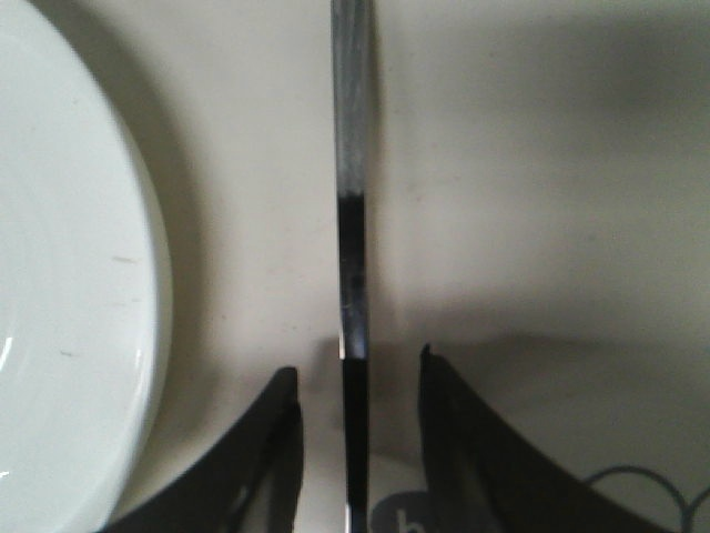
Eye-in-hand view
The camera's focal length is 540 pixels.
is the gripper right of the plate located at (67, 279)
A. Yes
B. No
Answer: A
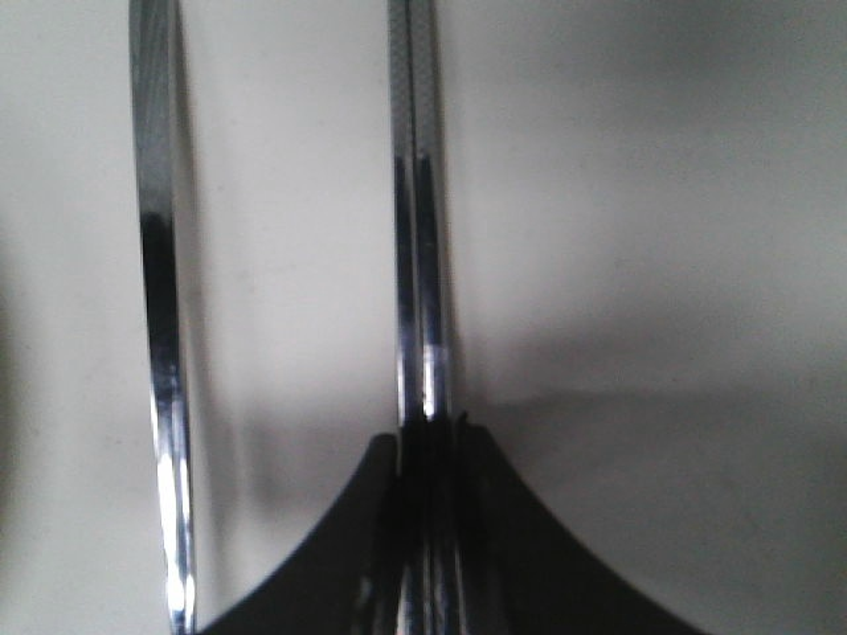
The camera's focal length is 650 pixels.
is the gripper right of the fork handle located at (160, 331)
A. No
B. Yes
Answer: B
